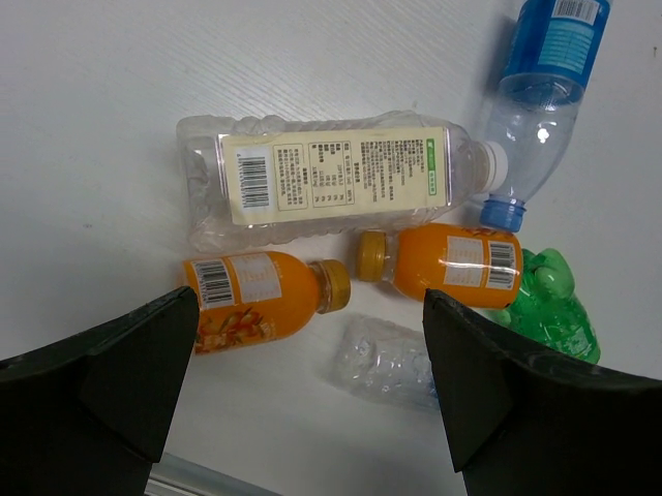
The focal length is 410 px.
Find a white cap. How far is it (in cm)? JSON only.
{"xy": [498, 157], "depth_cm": 29.5}
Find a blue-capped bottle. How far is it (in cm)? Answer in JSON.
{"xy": [557, 38], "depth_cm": 29.4}
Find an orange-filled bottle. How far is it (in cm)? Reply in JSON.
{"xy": [472, 264], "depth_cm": 28.8}
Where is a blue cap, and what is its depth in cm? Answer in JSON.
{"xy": [502, 216], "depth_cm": 32.0}
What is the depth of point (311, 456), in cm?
34.9
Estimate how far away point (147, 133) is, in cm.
28.7
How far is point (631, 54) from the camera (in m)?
0.379
